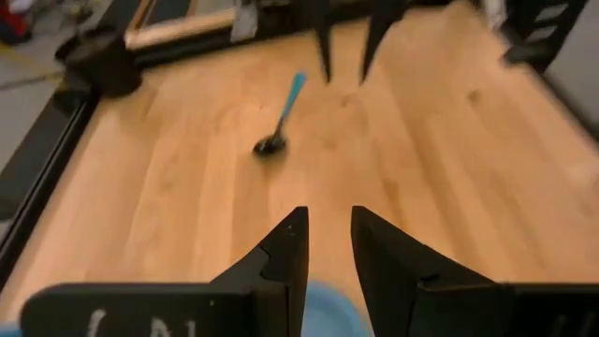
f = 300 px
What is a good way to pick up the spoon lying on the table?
Grip it by the thin handle and lift it slowly so it doesn't twist.
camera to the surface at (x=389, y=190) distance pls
351 millimeters
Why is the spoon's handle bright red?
It isn't red; it's blue.
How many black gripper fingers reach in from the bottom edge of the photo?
Two
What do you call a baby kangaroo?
A joey
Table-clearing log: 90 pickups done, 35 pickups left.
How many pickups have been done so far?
90 pickups
